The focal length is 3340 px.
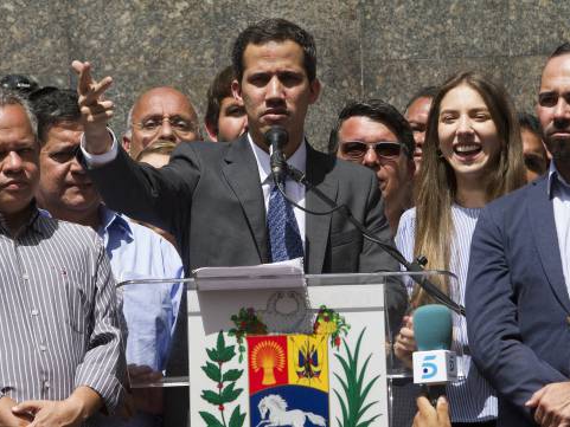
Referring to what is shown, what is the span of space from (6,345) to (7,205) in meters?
0.68

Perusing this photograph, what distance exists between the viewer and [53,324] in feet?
38.7

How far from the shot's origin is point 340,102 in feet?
61.2

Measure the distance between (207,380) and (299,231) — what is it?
167 centimetres

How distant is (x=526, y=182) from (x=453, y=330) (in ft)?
10.1

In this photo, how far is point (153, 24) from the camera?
18.5m

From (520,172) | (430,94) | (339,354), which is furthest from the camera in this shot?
(430,94)

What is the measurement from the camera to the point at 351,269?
12.4 m

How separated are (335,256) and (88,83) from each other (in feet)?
5.01

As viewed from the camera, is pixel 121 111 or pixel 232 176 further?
pixel 121 111

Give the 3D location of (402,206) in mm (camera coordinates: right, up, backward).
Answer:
(561, 34, -15986)

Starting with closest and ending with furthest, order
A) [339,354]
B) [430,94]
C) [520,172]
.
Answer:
[339,354] → [520,172] → [430,94]

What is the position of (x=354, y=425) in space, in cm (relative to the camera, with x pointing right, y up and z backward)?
(22, -68, -1067)

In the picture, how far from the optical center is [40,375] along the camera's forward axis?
11.6 m

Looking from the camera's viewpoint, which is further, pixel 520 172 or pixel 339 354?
pixel 520 172

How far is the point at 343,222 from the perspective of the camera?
12.4m

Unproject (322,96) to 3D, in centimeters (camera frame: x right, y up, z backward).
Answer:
(21, 65, -1863)

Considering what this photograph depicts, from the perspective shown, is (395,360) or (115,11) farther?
(115,11)

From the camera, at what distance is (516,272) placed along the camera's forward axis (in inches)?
481

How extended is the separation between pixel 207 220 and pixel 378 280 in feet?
5.65

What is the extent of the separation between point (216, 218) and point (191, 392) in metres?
1.72

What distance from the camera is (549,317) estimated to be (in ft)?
39.2

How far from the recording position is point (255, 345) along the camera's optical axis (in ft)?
35.3
